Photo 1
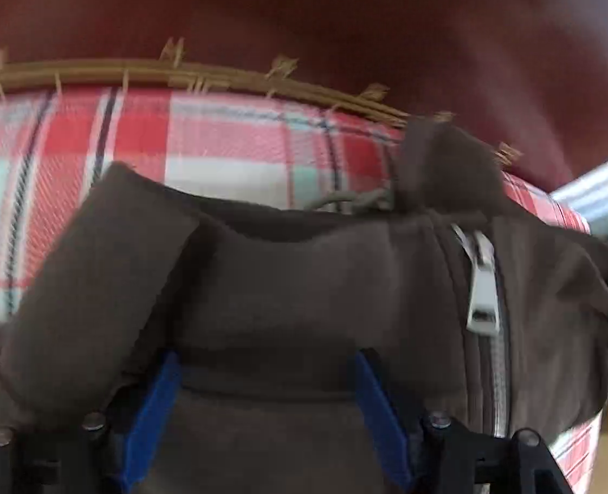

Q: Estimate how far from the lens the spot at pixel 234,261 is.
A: 129 mm
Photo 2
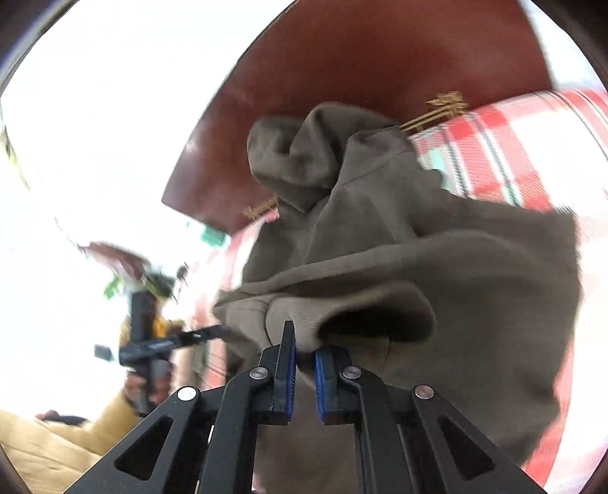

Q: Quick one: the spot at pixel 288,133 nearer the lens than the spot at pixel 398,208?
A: no
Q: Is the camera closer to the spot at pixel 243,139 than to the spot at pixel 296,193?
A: no
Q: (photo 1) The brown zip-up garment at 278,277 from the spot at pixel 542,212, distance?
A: 393 mm
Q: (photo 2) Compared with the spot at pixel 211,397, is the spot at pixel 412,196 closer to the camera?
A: no
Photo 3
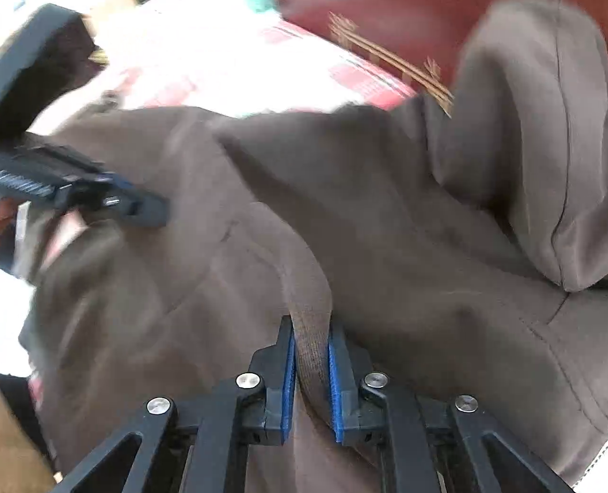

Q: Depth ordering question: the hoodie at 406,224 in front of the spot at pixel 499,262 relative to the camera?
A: no
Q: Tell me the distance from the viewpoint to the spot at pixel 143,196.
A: 184 mm
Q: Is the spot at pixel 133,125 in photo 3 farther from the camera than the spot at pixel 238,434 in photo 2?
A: yes
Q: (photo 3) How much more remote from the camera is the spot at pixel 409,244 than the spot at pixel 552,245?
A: 46 mm
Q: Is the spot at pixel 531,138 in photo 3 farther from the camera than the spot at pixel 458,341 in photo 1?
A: no
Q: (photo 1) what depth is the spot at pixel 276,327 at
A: 129 mm
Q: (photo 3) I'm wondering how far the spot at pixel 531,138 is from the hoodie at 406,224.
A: 79 mm
